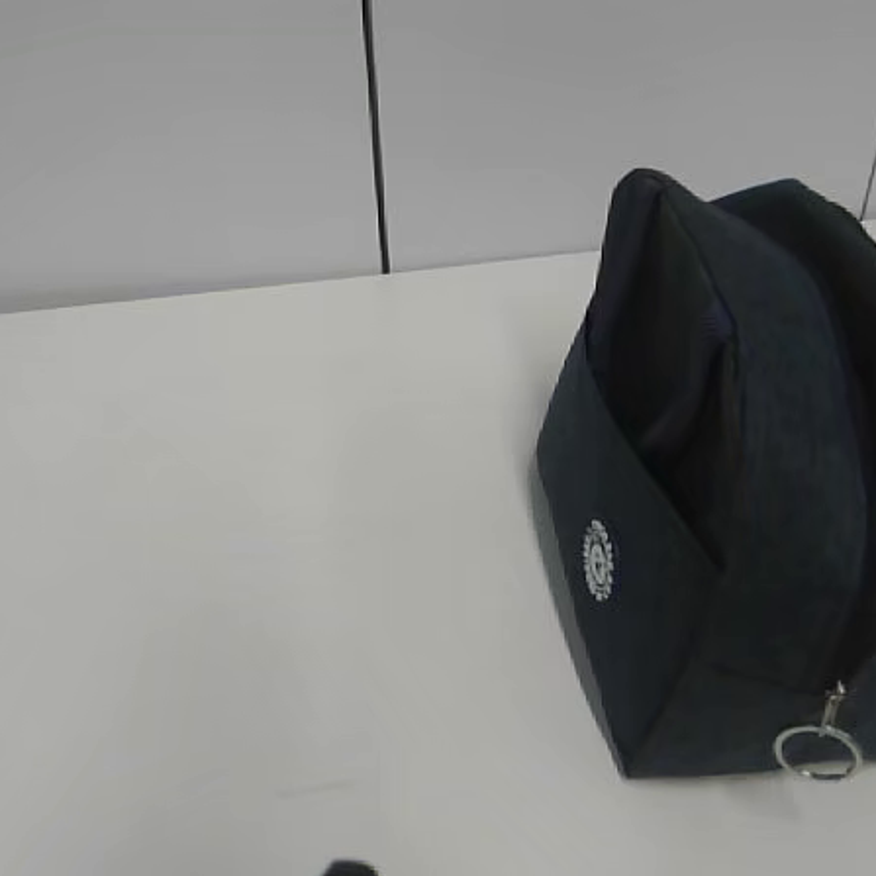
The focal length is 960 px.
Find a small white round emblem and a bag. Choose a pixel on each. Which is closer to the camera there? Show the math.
Small white round emblem: pixel (594, 553), depth ≈ 39.9 cm
Bag: pixel (765, 449), depth ≈ 30.5 cm
Comparison: 30.5 < 39.9
Closer: bag
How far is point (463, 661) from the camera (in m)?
0.43
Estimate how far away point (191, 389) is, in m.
0.58
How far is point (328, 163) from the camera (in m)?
0.62
